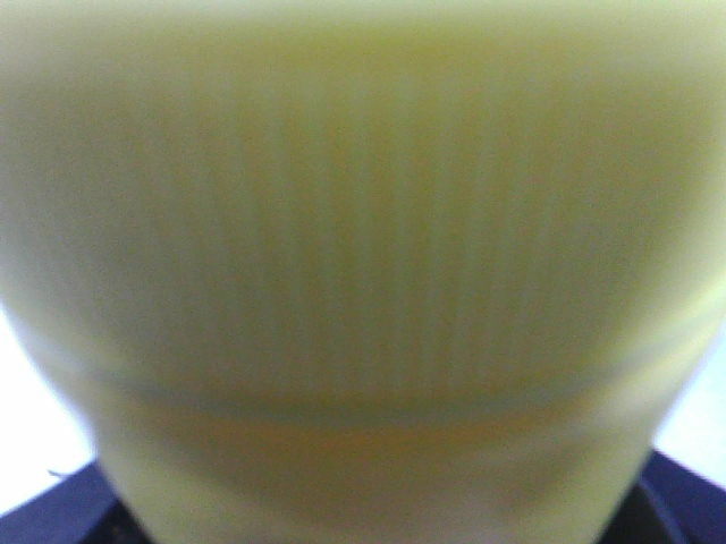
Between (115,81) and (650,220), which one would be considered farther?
(650,220)

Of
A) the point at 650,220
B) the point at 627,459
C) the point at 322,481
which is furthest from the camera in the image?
the point at 650,220

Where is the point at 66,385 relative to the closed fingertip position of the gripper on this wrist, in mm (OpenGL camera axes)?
(-79, -1, -30)

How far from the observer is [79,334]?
15.6 cm

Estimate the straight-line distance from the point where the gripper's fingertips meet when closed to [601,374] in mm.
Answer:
91

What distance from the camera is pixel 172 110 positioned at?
0.073m

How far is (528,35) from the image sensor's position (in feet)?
0.244

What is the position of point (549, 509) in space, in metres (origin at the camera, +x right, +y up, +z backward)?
(0.022, -0.030, -0.067)

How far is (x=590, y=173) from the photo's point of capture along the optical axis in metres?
0.078

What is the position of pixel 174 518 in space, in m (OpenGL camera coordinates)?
(-0.022, -0.031, -0.067)

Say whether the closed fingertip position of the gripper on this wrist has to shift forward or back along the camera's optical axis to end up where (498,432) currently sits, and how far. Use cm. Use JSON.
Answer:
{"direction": "back", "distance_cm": 2.7}

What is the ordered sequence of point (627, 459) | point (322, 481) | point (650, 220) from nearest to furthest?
1. point (322, 481)
2. point (627, 459)
3. point (650, 220)

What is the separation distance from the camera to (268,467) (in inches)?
3.14

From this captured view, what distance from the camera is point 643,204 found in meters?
0.157

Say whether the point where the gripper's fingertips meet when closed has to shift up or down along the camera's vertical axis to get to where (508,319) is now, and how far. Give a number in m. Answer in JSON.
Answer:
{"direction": "up", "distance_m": 0.023}

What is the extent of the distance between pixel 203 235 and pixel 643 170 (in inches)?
5.14

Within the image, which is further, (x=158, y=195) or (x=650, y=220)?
(x=650, y=220)

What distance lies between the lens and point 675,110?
6.04 inches

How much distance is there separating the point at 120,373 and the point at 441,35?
2.49 inches

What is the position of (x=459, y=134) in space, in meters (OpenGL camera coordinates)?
(0.013, 0.017, -0.075)

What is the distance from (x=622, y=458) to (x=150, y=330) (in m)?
0.082

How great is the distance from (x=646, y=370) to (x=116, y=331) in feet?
0.617

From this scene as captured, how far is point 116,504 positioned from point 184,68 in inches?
2.14

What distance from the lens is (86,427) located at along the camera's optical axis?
88mm

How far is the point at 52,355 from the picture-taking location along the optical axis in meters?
0.162

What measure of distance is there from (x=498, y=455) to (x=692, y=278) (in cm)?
14.0
